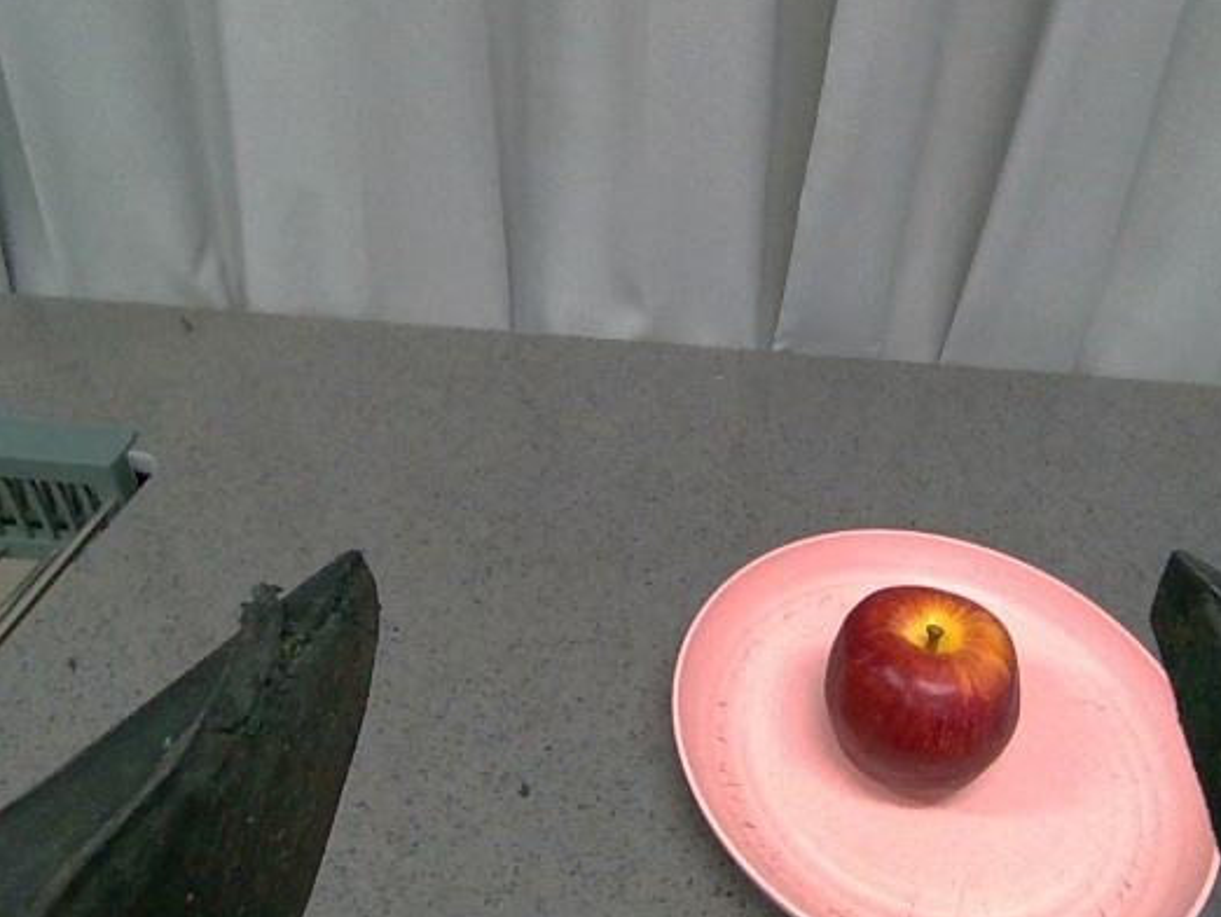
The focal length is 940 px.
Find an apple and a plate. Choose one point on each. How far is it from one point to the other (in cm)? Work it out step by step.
Apple: at (922, 665), depth ≈ 35.9 cm
Plate: at (1074, 852), depth ≈ 37.1 cm
Gap in the image plane ≈ 10.2 cm
Depth gap = 37.1 - 35.9 = 1.2 cm
Distance = sqrt(gap in the image plane^2 + depth gap^2) = sqrt(10.2^2 + 1.2^2) = 10.3 cm
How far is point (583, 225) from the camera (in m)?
0.675
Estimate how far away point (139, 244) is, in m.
0.704
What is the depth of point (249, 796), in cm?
7.4
